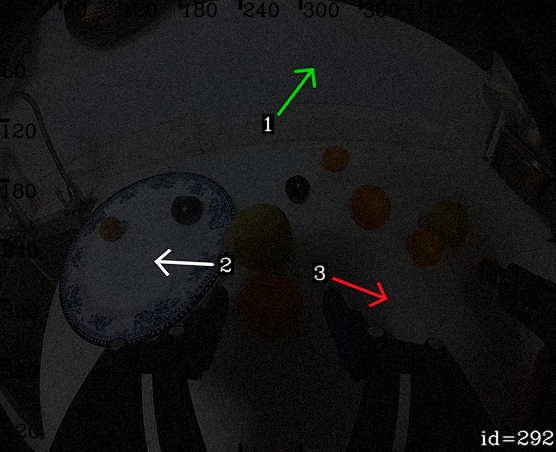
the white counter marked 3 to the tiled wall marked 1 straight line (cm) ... 31.2
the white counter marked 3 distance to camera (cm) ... 14.4
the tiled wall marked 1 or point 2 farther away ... tiled wall marked 1
